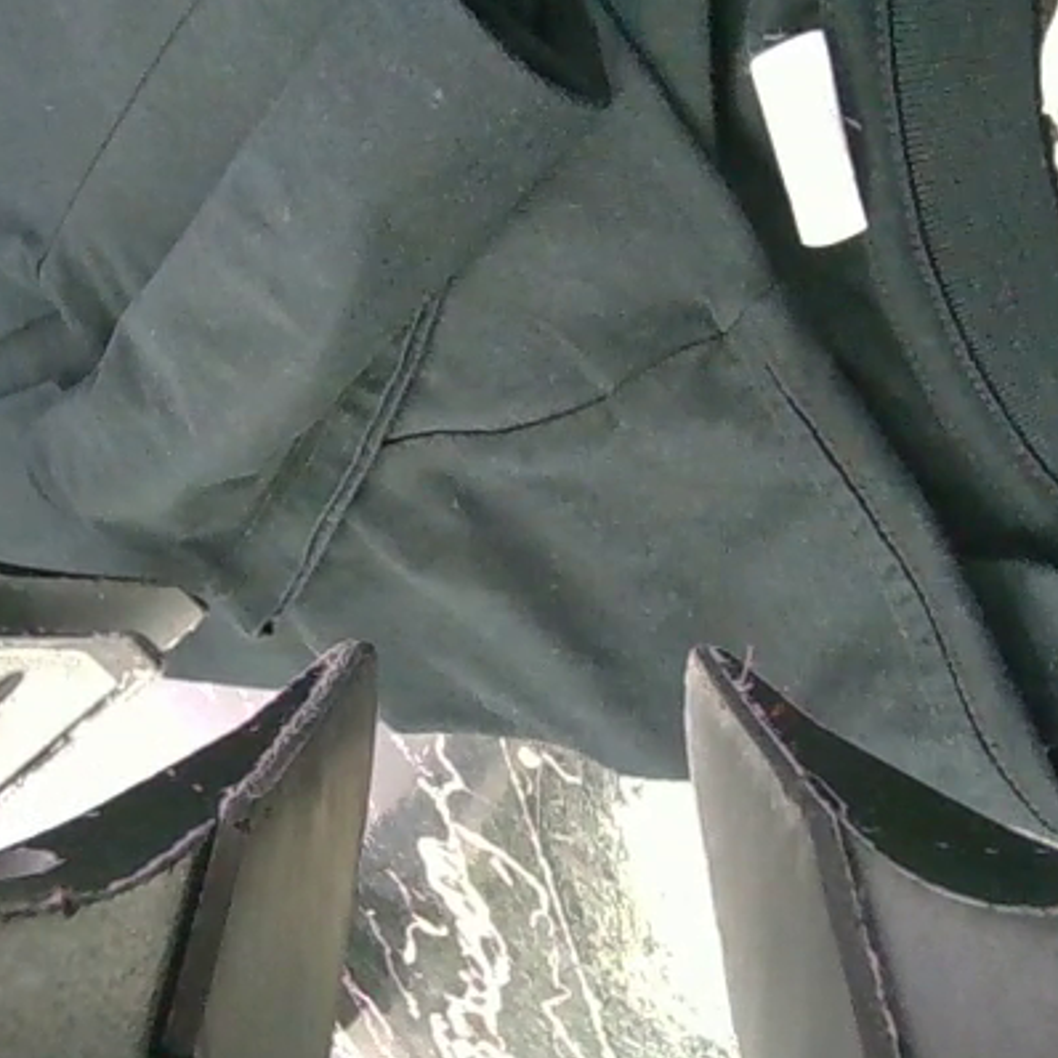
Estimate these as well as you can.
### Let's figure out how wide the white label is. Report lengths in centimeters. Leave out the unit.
1.1

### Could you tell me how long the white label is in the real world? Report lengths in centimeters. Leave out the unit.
3.2

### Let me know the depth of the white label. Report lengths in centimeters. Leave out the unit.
16.4

